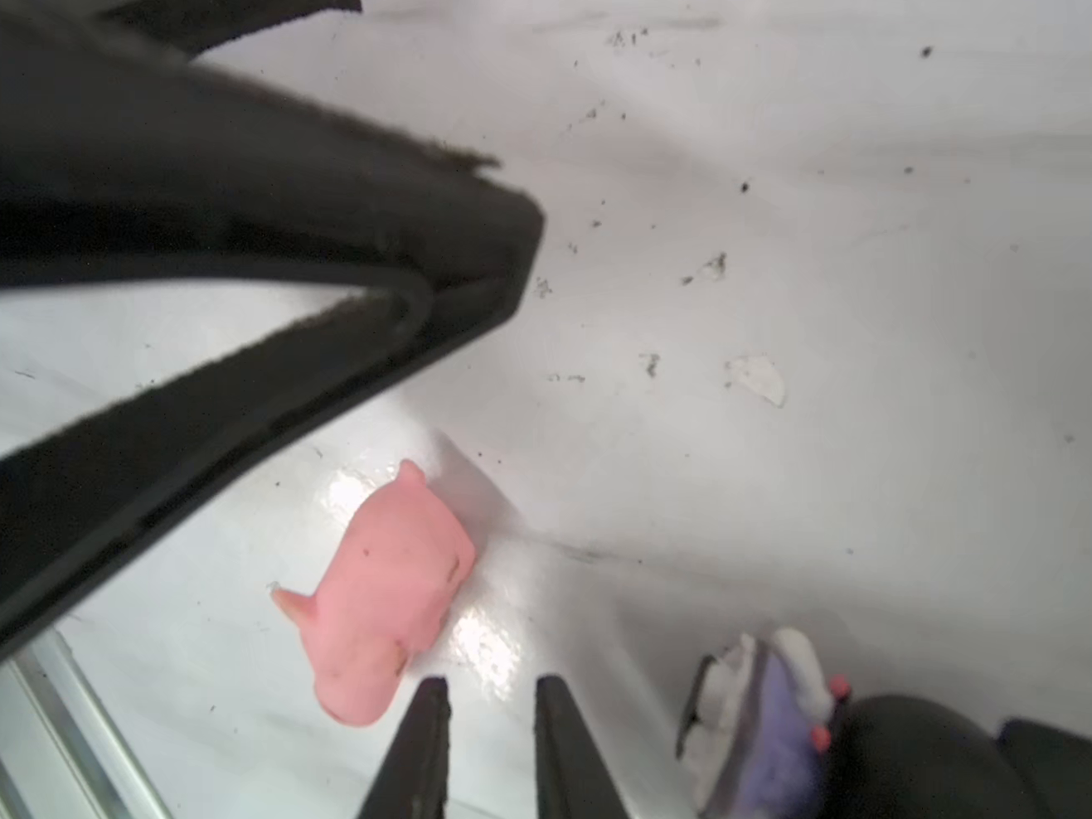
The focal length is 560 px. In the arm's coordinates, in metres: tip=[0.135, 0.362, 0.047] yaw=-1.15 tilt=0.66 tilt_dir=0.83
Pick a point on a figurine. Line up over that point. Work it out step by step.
Figurine: at (769, 728)
Going straight down, the gripper lands at: (525, 642)
Offset right in the picture ≈ 0.046 m
Offset up in the picture ≈ -0.002 m
Picture right, in the arm's axes = (cos(yaw), sin(yaw)) = (cos(-1.15), sin(-1.15)) = (0.408, -0.913)
Picture up, in the arm's axes = (-sin(yaw), cos(yaw)) = (0.913, 0.408)
Move = offset right * picture right + offset up * picture up = 0.046 * (0.408, -0.913) + (-0.002) * (0.913, 0.408) = (0.017, -0.043) m
Target = tip + move = (0.135, 0.362) + (0.017, -0.043) = (0.152, 0.319) m
Distance to move = sqrt(0.017^2 + (-0.043)^2) = 0.046 m
Already lined up (within 0.02 m)? 0.046 >= 0.02, so no
